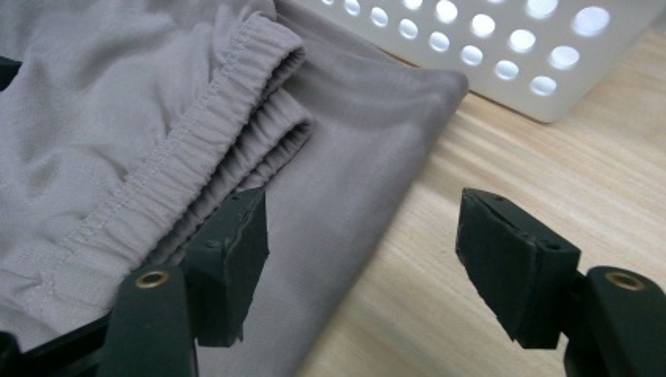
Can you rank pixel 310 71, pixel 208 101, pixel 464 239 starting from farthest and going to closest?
pixel 310 71, pixel 208 101, pixel 464 239

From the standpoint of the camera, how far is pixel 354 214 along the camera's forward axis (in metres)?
0.14

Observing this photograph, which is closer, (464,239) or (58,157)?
(464,239)

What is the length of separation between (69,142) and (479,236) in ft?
0.56

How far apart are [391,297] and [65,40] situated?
202 millimetres

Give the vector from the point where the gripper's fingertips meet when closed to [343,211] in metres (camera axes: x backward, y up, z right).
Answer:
(-0.023, -0.003, -0.005)

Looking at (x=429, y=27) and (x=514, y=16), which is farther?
(x=429, y=27)

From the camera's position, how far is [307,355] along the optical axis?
4.80 inches

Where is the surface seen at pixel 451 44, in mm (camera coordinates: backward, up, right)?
(-142, 60, 50)

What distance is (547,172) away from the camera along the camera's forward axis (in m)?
0.14

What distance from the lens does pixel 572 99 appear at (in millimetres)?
131

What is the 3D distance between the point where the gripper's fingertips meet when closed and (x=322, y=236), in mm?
27

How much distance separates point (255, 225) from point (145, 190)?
0.217 ft

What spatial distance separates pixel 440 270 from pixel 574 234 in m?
0.05

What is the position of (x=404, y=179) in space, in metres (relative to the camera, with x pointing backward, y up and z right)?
(-0.140, 0.003, 0.030)

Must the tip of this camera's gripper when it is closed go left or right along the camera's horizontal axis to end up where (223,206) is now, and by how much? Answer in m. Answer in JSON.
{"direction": "left", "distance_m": 0.036}

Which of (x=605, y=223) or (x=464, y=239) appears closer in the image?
(x=464, y=239)

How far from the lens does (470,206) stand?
0.296 ft

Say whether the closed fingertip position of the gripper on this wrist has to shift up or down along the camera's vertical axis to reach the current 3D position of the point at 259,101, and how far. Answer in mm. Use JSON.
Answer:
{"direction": "up", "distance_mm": 42}

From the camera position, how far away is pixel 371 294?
0.421ft

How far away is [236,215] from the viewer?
0.08 meters

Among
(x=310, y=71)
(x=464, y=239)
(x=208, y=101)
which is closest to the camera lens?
(x=464, y=239)

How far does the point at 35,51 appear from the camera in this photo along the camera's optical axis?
172 mm

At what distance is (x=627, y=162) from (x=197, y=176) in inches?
6.83

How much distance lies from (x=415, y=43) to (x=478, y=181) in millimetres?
68

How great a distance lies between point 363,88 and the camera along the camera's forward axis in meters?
0.16

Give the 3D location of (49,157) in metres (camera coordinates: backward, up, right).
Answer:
(-0.146, 0.013, -0.122)
